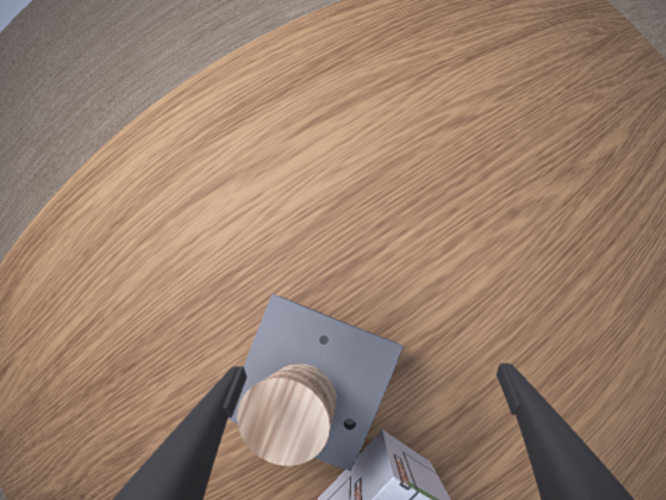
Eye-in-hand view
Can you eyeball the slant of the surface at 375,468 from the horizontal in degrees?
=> 90°
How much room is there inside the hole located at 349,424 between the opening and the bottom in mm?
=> 11 millimetres
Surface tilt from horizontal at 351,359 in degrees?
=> 0°
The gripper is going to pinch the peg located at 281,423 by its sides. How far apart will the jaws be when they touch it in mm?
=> 42 millimetres
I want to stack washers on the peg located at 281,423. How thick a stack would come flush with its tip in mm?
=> 52 millimetres
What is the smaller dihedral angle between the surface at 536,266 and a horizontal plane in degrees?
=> 0°
